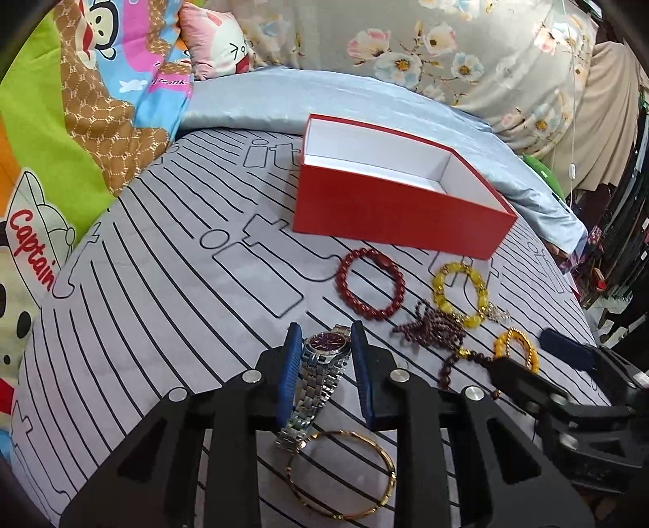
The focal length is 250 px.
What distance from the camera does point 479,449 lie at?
4.2cm

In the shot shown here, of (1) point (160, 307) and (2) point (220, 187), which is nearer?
(1) point (160, 307)

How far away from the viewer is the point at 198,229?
201 millimetres

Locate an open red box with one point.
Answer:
(399, 203)

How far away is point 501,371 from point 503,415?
0.061 metres

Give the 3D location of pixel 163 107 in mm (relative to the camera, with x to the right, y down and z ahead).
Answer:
(-291, -282, 313)

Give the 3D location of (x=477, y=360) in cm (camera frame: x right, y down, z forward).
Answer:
(12.1, 7.7, 16.0)

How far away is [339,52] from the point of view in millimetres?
814

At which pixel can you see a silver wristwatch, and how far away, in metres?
(322, 367), 0.119 metres

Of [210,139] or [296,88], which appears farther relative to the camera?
[296,88]

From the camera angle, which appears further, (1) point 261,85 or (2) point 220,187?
(1) point 261,85

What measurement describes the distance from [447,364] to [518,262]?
21.9cm

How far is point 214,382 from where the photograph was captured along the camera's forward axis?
12.4cm

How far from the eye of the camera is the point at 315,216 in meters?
0.207

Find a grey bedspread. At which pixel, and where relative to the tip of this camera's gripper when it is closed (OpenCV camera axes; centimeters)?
(162, 308), offset (-11.3, -0.3, 1.5)

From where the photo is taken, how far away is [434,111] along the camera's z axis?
0.824m

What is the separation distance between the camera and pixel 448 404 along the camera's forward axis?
6.5 centimetres

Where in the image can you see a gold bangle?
(342, 473)

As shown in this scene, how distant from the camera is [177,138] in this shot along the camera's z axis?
0.352 m

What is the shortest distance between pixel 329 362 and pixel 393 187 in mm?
137

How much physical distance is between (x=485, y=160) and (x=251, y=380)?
0.669 m
